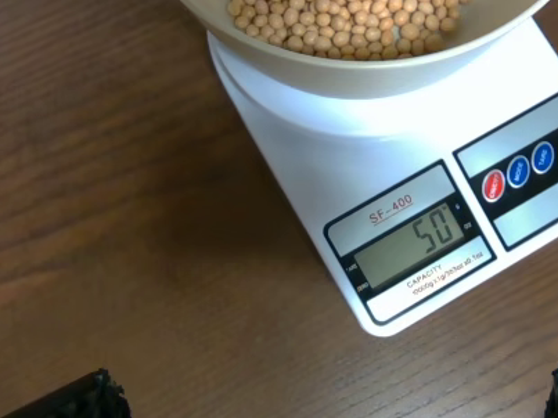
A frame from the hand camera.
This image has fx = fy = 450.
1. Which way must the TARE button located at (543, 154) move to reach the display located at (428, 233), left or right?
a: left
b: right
a
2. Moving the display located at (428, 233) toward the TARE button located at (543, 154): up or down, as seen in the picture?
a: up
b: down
a
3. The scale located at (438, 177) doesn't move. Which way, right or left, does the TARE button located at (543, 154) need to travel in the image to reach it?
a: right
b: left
b
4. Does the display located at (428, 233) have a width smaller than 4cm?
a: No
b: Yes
b
